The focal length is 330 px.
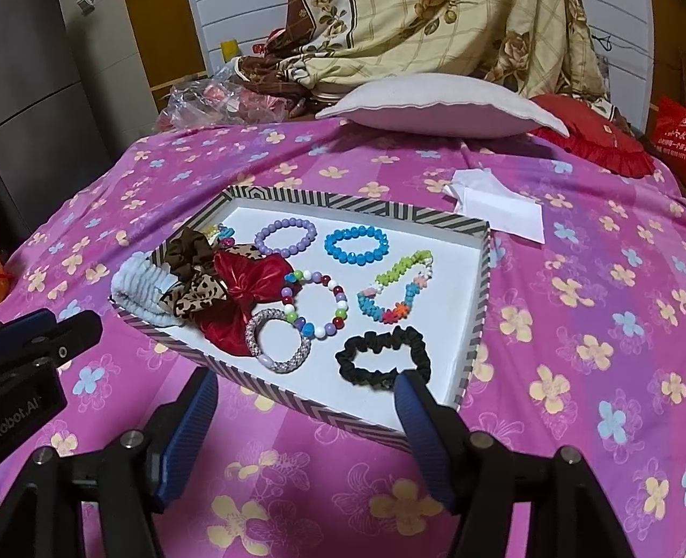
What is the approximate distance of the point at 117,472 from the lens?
0.053m

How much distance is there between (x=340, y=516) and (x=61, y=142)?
5.024ft

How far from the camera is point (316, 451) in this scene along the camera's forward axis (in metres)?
0.200

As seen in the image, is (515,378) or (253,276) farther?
(253,276)

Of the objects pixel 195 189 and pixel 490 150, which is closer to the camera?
pixel 195 189

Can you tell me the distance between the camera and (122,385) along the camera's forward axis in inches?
9.44

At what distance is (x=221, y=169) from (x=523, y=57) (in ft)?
2.864

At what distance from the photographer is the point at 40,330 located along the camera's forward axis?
0.127 m

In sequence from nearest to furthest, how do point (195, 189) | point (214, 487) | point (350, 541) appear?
1. point (350, 541)
2. point (214, 487)
3. point (195, 189)

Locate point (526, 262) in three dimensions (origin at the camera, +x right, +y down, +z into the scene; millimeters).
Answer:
(201, -19, 318)

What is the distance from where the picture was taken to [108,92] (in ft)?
3.848

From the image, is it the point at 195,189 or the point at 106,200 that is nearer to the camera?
the point at 195,189

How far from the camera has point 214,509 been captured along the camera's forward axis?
0.167 m

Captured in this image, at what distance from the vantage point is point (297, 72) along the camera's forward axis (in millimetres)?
796

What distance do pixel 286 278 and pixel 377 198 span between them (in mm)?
196

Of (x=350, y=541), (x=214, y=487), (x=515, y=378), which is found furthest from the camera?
(x=515, y=378)

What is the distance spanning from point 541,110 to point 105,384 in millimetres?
708

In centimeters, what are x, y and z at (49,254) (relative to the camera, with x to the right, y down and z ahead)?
(-53.9, -5.1, 42.7)

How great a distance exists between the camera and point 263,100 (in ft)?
2.690

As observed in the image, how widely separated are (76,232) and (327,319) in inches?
21.11

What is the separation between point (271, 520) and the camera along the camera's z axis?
164 millimetres

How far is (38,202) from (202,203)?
1061mm

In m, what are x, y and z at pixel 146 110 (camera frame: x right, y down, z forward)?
(-0.936, -0.847, 1.248)
